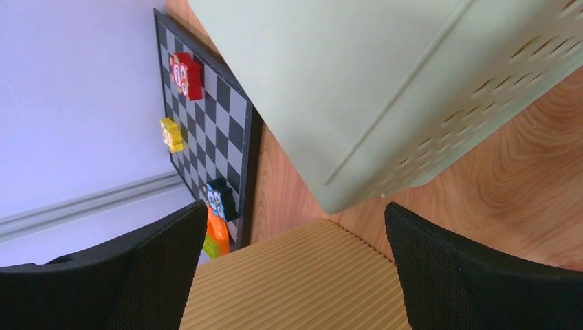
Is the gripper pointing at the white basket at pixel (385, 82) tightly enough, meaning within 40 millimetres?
No

